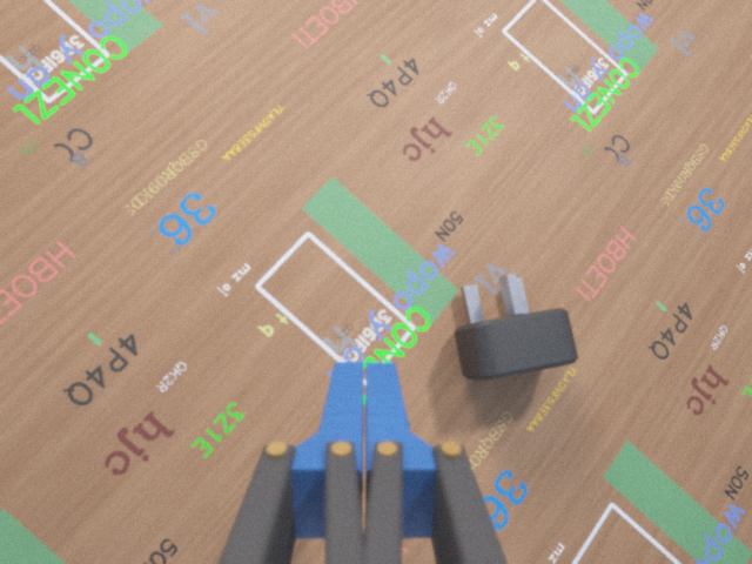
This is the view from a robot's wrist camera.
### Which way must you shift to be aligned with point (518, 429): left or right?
right

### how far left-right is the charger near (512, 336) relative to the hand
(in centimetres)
right by 5.8

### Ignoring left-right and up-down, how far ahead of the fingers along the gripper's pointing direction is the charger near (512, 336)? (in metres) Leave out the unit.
0.034

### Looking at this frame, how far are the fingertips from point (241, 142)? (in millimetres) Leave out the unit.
129

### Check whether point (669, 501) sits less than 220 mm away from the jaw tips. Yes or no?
yes

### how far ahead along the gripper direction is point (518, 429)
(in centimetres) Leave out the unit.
4.3

